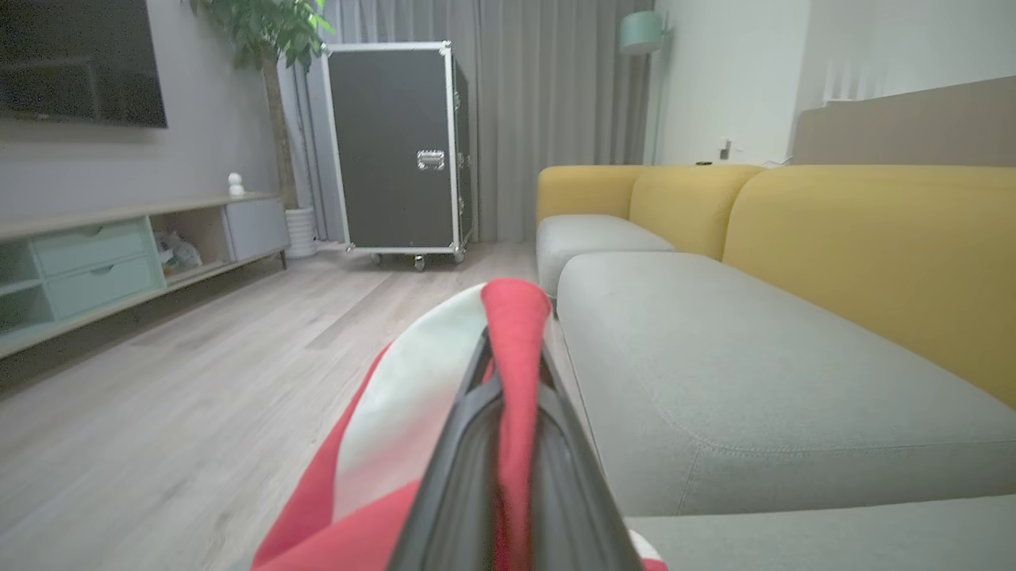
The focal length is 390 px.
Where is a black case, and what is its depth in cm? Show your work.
Location: (394, 146)
Edge pixels: (392, 43), (404, 254)
Span in the image = √((404 - 392)² + (254 - 43)²) = 211 px
Physical span ≈ 116.5 cm
Distance from the camera = focal length × physical span / span in the image = 390 × 116.5 / 211 = 215.3 cm
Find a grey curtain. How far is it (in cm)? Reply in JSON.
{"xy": [548, 103], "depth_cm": 318.1}
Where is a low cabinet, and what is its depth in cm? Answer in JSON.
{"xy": [94, 262], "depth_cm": 133.9}
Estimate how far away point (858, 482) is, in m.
0.454
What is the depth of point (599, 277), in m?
1.133
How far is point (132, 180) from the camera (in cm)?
179.2
